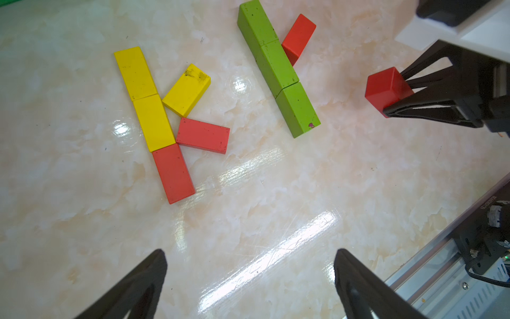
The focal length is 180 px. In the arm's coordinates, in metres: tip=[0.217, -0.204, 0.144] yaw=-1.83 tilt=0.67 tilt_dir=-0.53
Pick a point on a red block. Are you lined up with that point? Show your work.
Red block: at (202, 135)
Where the gripper would land if it went straight down: (230, 219)
Error right in the image ≈ -0.037 m
Error up in the image ≈ 0.096 m
Image right, in the arm's axes = (cos(yaw), sin(yaw)) = (cos(-1.83), sin(-1.83)) = (-0.256, -0.967)
Image up, in the arm's axes = (-sin(yaw), cos(yaw)) = (0.967, -0.256)
Move = error right × image right + error up × image up = -0.037 × (-0.256, -0.967) + 0.096 × (0.967, -0.256) = (0.102, 0.011) m
New position = tip + move = (0.217, -0.204) + (0.102, 0.011) = (0.319, -0.193) m
Distance to move = √(0.102² + 0.011²) = 0.103 m
Lined up (within 0.02 m)? 0.103 ≥ 0.02, so no
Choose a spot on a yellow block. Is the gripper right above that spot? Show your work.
Yellow block: at (186, 89)
Where the gripper would land if it went straight down: (230, 219)
Error right in the image ≈ -0.058 m
Error up in the image ≈ 0.148 m
Image right, in the arm's axes = (cos(yaw), sin(yaw)) = (cos(-1.83), sin(-1.83)) = (-0.256, -0.967)
Image up, in the arm's axes = (-sin(yaw), cos(yaw)) = (0.967, -0.256)
Move = error right × image right + error up × image up = -0.058 × (-0.256, -0.967) + 0.148 × (0.967, -0.256) = (0.158, 0.018) m
New position = tip + move = (0.217, -0.204) + (0.158, 0.018) = (0.375, -0.186) m
Distance to move = √(0.158² + 0.018²) = 0.159 m
Lined up (within 0.02 m)? 0.159 ≥ 0.02, so no
